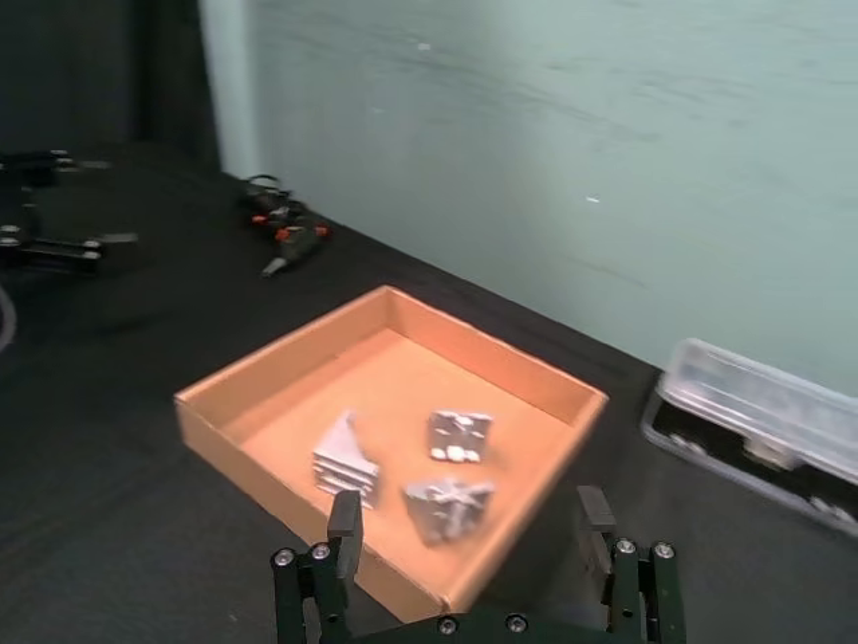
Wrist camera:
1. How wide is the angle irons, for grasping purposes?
3.8 cm.
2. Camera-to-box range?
36.0 cm.
